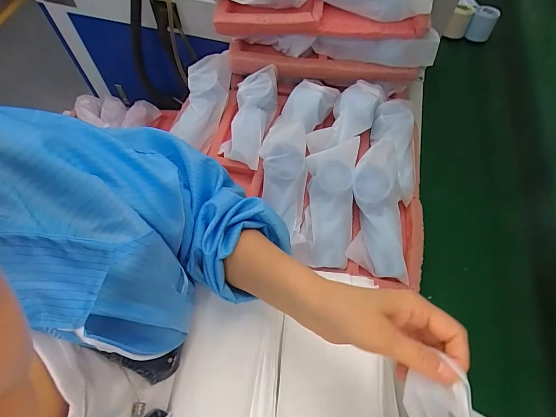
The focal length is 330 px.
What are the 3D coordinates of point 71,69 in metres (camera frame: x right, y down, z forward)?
(-0.676, -0.455, 1.065)

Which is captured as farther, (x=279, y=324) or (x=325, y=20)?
(x=325, y=20)

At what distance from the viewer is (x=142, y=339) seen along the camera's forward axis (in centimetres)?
29.2

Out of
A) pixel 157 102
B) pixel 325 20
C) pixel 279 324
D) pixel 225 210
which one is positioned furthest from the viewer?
pixel 157 102

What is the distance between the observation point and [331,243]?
1.508 feet

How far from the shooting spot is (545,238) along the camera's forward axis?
689mm

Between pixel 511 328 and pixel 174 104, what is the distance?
3.381 feet

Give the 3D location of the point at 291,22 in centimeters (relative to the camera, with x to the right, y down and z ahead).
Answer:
(2.2, -29.2, 51.3)

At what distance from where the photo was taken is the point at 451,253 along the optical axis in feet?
2.58

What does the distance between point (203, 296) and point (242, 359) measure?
0.09 metres

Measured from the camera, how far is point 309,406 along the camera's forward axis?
1.204ft

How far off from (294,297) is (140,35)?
0.93m

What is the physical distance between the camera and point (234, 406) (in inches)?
14.81

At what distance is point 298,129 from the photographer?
47.4 cm

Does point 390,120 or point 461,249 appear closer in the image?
point 390,120

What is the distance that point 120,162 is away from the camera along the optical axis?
26.7cm

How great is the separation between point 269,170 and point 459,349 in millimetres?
307

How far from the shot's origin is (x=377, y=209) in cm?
45.4

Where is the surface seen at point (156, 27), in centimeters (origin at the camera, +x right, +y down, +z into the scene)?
(-32.9, -49.0, 87.9)

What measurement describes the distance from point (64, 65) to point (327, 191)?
1.06 meters

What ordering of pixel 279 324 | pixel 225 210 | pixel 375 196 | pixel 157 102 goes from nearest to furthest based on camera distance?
pixel 225 210 < pixel 279 324 < pixel 375 196 < pixel 157 102

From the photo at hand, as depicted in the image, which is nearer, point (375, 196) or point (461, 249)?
point (375, 196)

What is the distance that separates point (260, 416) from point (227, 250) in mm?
197
